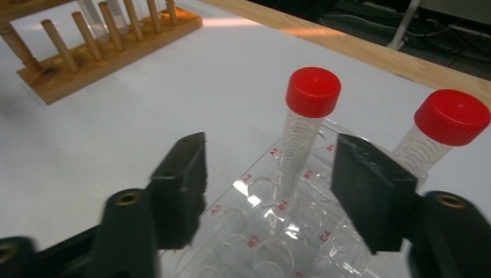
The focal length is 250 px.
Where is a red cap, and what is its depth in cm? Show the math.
Position in the image: (314, 86)
Edges: (307, 116), (319, 68)
Apparent size = sqrt((319 - 307)**2 + (116 - 68)**2) = 49 px
Physical size ~ 2.0 cm
Distance from the camera = focal length * physical size / apparent size = 250 * 2.0 / 49 = 10.2 cm
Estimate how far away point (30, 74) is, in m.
0.289
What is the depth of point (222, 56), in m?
0.339
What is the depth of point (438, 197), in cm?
6.4
